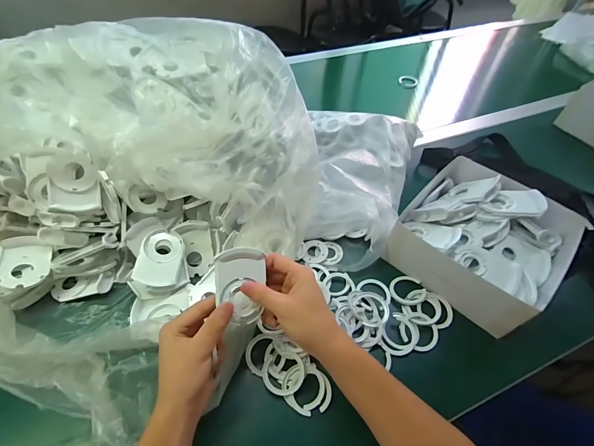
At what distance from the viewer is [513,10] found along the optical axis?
186.7 cm

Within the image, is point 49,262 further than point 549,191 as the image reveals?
No

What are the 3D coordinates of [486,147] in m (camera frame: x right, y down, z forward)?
(0.450, -0.177, 0.759)

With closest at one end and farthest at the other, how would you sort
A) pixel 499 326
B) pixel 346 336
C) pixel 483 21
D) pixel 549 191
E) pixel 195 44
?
pixel 346 336
pixel 499 326
pixel 195 44
pixel 549 191
pixel 483 21

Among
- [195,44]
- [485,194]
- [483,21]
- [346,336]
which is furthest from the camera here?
[483,21]

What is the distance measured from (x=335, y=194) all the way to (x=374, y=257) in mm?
114

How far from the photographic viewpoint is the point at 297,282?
356mm

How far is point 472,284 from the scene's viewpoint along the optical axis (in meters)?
0.415

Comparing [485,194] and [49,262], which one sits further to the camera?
[485,194]

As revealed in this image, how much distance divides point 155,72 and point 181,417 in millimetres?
482

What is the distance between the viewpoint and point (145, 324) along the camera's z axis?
0.404m

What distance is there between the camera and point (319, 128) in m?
0.606

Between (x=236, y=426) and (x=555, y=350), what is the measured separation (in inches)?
17.71

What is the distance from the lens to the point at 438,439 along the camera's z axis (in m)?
0.301

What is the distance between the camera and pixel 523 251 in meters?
0.469

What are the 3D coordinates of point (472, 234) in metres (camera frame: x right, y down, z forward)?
(0.254, 0.017, 0.460)

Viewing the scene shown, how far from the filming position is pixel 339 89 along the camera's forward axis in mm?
2627

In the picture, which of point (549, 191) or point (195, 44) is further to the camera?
point (549, 191)

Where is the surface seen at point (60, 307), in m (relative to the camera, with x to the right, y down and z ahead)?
(-0.338, 0.120, 0.445)

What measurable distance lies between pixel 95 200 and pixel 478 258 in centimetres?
53.6

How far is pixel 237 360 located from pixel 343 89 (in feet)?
8.521

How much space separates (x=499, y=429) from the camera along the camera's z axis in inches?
38.07

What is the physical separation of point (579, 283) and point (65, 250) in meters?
0.803
